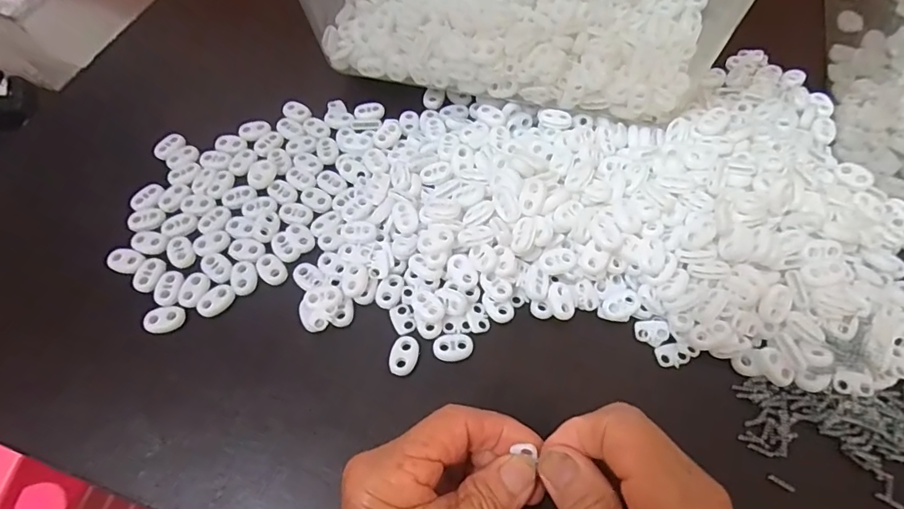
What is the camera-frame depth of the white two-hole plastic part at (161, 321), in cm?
29.2
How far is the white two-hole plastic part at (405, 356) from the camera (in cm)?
28.1
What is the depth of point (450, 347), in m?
0.283
